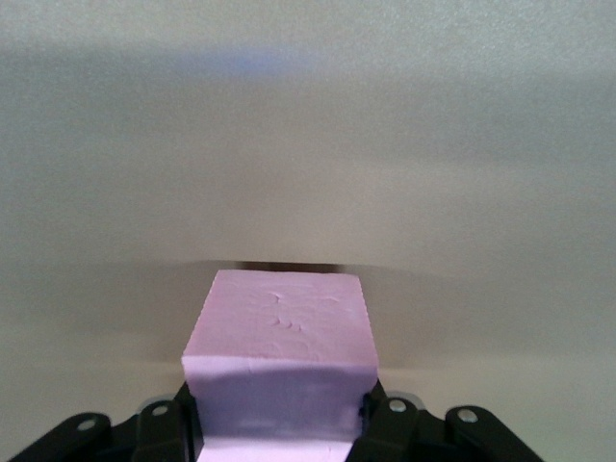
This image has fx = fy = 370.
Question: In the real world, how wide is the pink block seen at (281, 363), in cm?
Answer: 6.0 cm

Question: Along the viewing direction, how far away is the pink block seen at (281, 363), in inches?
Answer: 4.5 in

